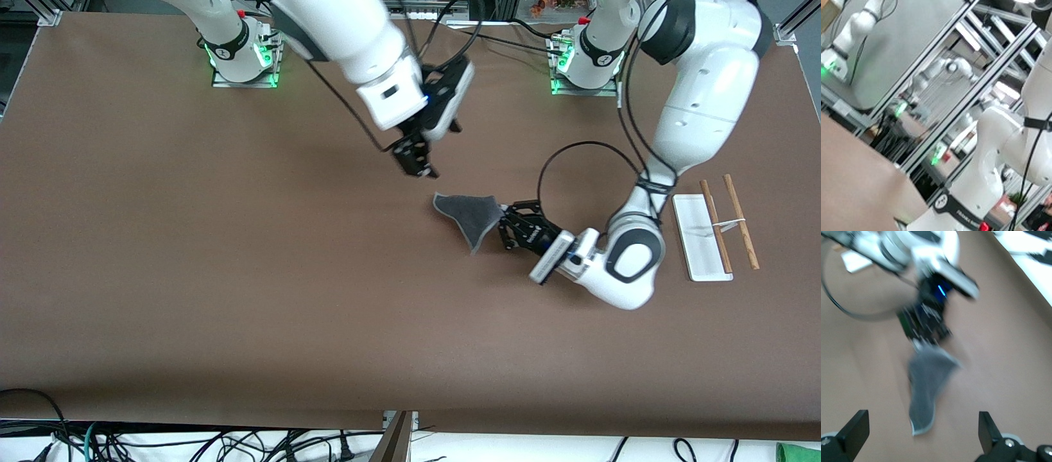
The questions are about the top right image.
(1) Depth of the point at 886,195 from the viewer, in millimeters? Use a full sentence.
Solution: From where the picture was taken, the point at 886,195 is about 1209 millimeters away.
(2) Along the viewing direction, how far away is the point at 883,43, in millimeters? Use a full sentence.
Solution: The camera is separated from the point at 883,43 by 2822 millimeters.
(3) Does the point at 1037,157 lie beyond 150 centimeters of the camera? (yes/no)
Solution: no
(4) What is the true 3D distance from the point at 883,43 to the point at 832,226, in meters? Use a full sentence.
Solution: A straight line from the point at 883,43 to the point at 832,226 would be 2.17 meters long.
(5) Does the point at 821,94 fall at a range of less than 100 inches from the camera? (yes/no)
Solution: yes
